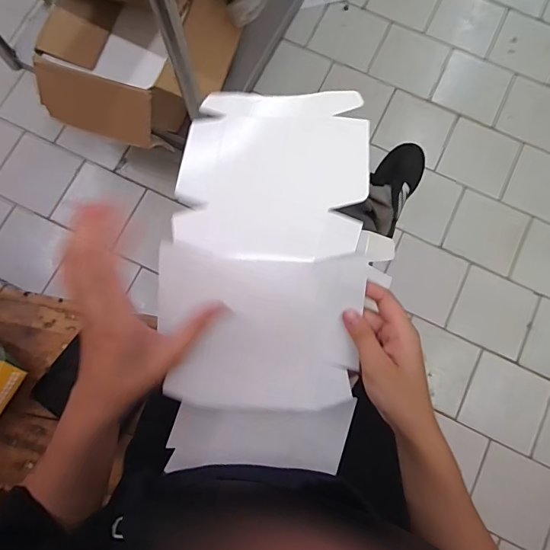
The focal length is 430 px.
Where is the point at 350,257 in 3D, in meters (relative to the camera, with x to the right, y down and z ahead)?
(0.065, -0.015, 0.372)

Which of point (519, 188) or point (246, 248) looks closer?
point (246, 248)

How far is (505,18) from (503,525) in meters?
1.477

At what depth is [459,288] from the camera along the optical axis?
117.0 centimetres

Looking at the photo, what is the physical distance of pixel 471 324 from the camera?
115.4 centimetres

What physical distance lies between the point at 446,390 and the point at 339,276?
889mm

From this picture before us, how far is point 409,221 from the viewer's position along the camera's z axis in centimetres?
121.1

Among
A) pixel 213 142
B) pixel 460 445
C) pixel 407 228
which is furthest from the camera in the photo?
pixel 407 228

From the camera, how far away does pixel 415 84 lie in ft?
4.330

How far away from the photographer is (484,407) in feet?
3.650

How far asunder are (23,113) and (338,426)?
1338 mm

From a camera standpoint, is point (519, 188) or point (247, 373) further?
point (519, 188)

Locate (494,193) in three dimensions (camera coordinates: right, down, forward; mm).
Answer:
(632, -236, 1243)

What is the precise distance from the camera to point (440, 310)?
1.173 m

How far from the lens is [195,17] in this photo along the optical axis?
3.066 feet

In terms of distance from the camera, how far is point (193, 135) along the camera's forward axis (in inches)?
16.97

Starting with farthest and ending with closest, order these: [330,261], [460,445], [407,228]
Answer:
[407,228] → [460,445] → [330,261]

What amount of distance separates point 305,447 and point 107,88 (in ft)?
2.678

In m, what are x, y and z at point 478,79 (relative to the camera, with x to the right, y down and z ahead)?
(0.632, -0.606, 1.335)

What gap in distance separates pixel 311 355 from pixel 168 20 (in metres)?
0.555

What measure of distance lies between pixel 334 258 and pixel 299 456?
22.0cm

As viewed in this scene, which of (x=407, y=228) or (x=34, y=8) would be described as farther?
(x=34, y=8)

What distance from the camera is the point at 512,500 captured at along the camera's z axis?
1071mm
